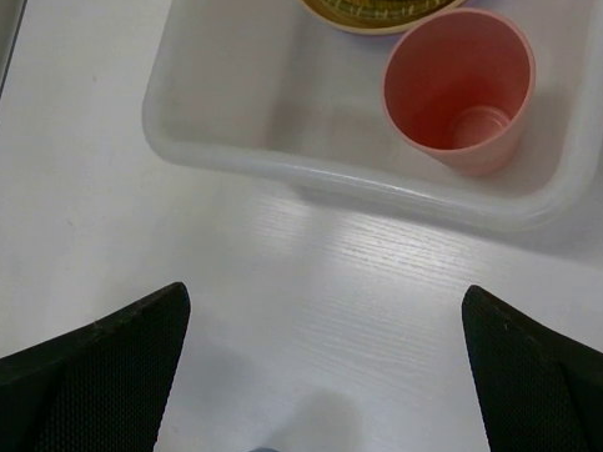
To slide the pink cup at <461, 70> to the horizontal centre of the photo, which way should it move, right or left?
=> left
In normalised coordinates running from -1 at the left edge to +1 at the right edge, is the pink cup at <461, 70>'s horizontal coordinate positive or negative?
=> positive
